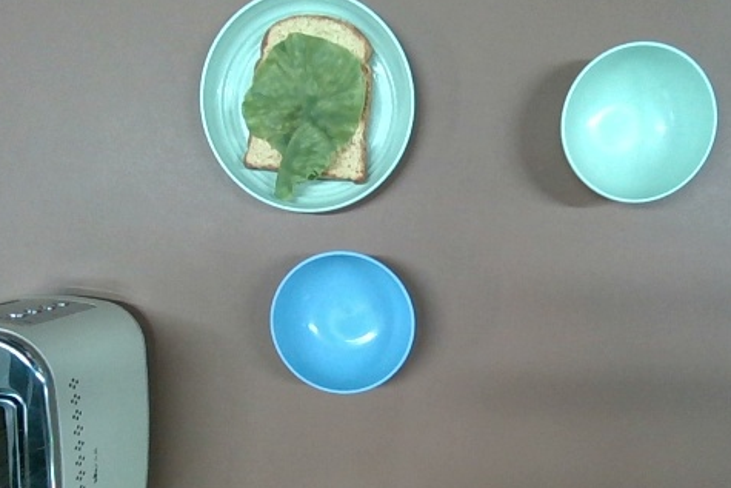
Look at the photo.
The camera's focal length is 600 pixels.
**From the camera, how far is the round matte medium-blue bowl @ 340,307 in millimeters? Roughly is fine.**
605 millimetres

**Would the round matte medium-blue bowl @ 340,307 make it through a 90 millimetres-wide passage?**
nope

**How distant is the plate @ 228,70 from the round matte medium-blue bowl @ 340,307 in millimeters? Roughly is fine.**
247 millimetres

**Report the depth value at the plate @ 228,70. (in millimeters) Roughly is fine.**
556 millimetres

